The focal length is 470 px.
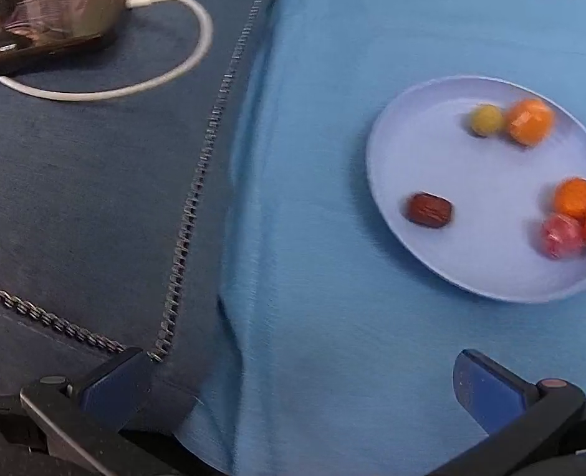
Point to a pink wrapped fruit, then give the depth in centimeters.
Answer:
(563, 236), 27.5 centimeters

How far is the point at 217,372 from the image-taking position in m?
0.269

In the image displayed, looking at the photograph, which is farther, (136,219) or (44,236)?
(136,219)

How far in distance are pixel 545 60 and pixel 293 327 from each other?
36.1cm

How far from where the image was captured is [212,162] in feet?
1.042

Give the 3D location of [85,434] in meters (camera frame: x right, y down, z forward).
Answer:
(-0.037, 0.035, 0.072)

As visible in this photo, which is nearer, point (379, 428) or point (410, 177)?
point (379, 428)

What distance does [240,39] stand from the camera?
37.6cm

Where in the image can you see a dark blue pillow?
[70, 174]

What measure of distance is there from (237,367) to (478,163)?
230 mm

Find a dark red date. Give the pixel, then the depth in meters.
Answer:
(429,209), 0.304 meters

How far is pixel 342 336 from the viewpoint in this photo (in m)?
0.283

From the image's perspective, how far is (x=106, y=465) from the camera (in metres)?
0.064

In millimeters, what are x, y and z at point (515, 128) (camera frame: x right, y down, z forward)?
(174, -87, 327)

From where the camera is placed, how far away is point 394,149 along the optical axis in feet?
1.103

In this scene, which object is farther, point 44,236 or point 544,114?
point 544,114

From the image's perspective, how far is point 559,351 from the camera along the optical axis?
10.28 inches

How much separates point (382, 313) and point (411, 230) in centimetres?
6.2

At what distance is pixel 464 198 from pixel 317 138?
123mm

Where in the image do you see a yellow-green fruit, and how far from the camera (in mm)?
(486, 119), 336 mm

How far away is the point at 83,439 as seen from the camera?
7.0 cm

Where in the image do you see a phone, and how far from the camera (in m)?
(14, 33), 0.206 m

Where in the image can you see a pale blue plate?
(419, 161)
